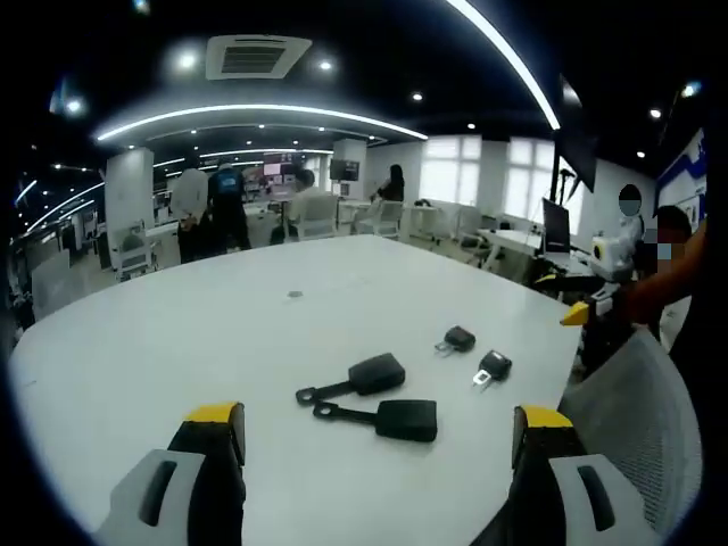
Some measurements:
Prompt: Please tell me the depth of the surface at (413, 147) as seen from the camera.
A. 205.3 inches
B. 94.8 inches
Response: A.

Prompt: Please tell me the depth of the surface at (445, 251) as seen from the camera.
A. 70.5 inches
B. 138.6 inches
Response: B.

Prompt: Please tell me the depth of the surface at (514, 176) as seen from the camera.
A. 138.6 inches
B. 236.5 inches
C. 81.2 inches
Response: A.

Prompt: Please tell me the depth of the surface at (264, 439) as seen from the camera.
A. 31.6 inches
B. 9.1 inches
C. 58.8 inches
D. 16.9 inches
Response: B.

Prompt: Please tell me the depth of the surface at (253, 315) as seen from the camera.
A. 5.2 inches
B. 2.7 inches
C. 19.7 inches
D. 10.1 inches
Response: C.

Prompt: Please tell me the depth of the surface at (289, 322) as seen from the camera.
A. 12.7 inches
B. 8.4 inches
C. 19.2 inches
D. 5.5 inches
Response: C.

